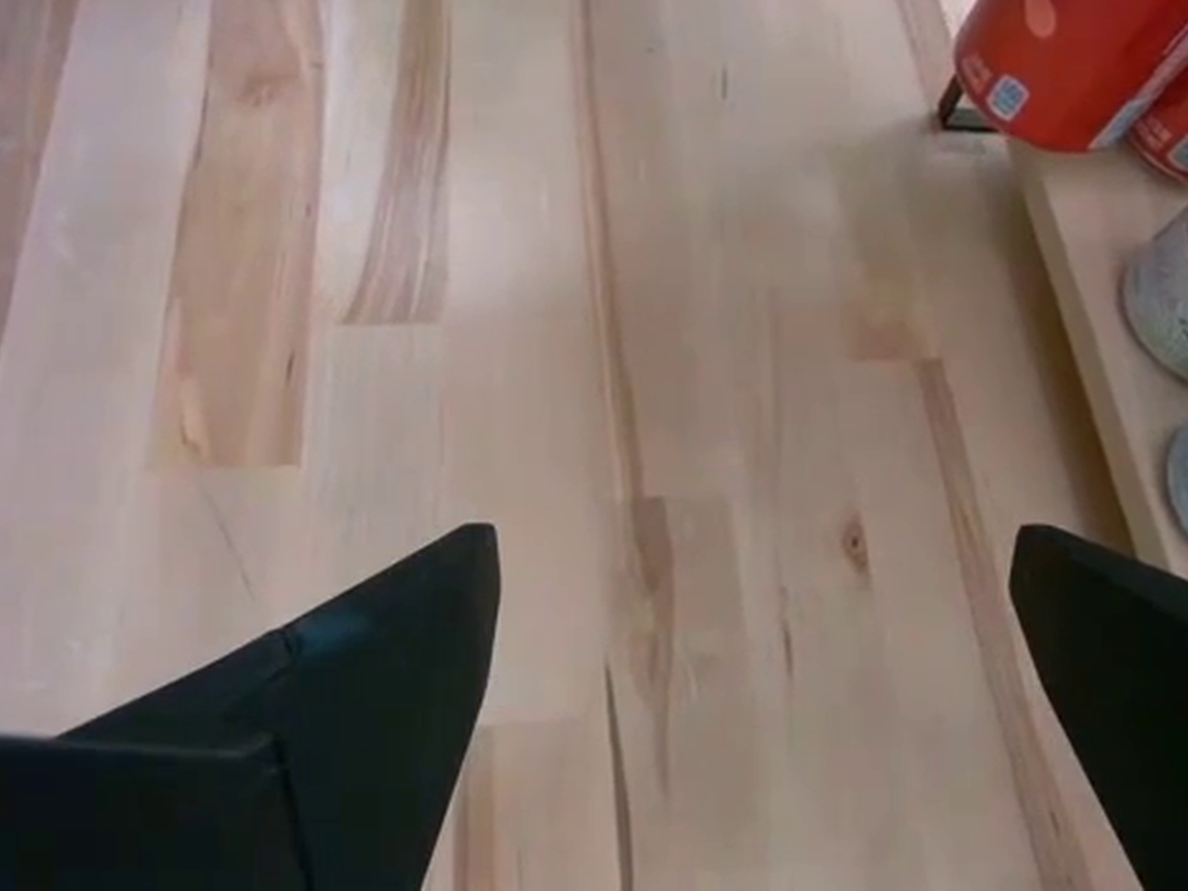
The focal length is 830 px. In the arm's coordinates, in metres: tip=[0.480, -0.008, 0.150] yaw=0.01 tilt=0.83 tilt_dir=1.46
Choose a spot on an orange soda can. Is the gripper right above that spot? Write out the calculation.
Orange soda can: pixel (1075, 44)
Going straight down, the gripper lands at: (669, 717)
Gap right in the picture ≈ 0.106 m
Gap up in the picture ≈ 0.177 m
Picture right, in the arm's axes = (cos(yaw), sin(yaw)) = (cos(0.01), sin(0.01)) = (1.000, 0.010)
Picture up, in the arm's axes = (-sin(yaw), cos(yaw)) = (-0.010, 1.000)
Move = gap right · picture right + gap up · picture up = 0.106 · (1.000, 0.010) + 0.177 · (-0.010, 1.000) = (0.104, 0.178) m
Target = tip + move = (0.480, -0.008) + (0.104, 0.178) = (0.584, 0.170) m
Distance to move = √(0.104² + 0.178²) = 0.206 m
Lined up (within 0.02 m)? 0.206 ≥ 0.02, so no
